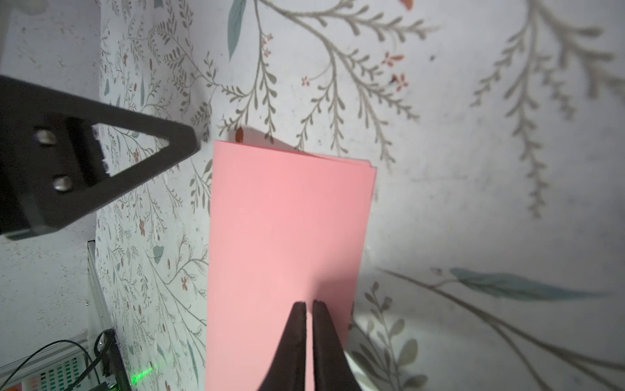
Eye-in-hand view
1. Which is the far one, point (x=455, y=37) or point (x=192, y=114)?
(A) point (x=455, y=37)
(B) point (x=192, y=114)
B
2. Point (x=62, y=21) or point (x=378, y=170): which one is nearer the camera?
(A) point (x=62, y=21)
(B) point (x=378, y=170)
B
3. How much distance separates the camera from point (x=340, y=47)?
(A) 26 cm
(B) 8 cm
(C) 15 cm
B
